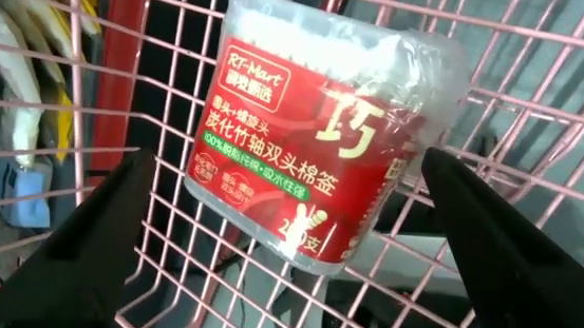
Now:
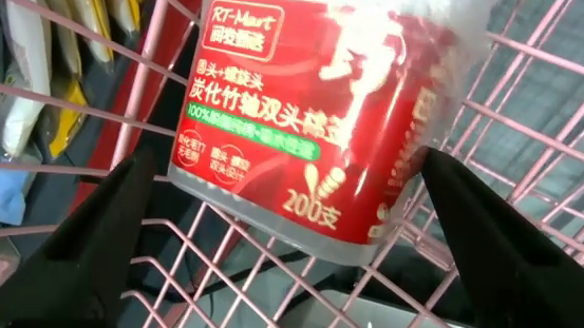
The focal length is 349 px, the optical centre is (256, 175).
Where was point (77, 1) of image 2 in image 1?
[43, 20]
